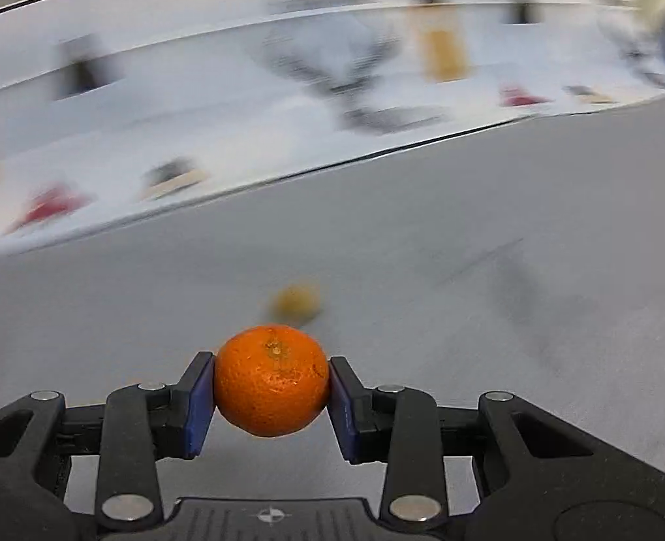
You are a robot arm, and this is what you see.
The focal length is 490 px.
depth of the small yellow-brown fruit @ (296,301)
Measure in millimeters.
Approximately 329 millimeters.
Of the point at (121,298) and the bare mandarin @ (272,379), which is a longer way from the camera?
the point at (121,298)
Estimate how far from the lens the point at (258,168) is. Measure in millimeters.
497 millimeters or so.
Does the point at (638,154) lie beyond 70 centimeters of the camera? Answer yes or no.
no
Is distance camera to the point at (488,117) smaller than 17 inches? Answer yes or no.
no
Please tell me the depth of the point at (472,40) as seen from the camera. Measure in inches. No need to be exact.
I'd estimate 24 inches.
